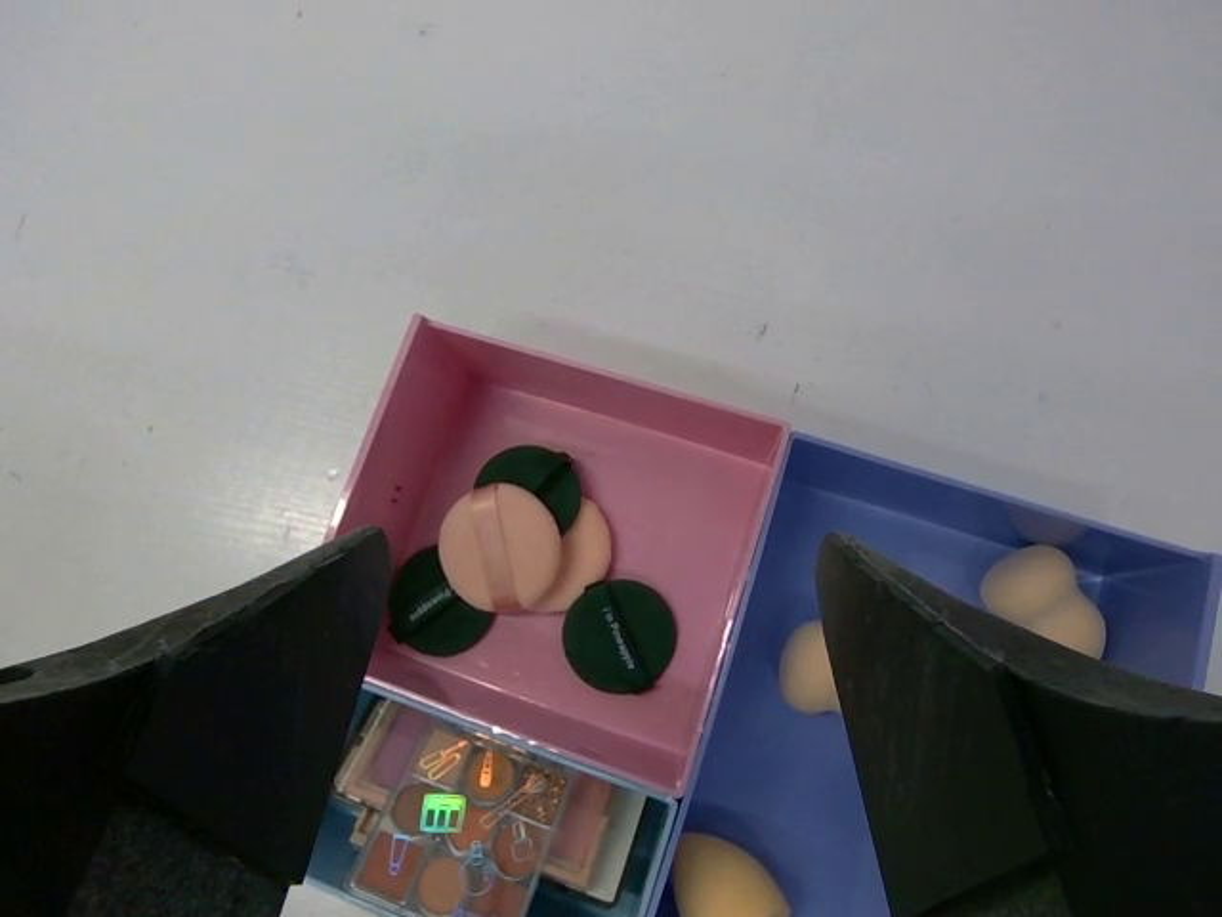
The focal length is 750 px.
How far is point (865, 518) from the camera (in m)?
0.359
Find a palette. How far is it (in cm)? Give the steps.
Pixel: (461, 839)
Edge pixels: (386, 805), (541, 864)
Size in pixels = sqrt((541 - 386)^2 + (864 - 805)^2) = 166 px
True size ≈ 6.4 cm
Distance from the camera = focal length * true size / size in pixels = 750 * 6.4 / 166 = 28.9 cm
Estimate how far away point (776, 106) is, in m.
0.419
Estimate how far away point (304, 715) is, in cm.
11.2
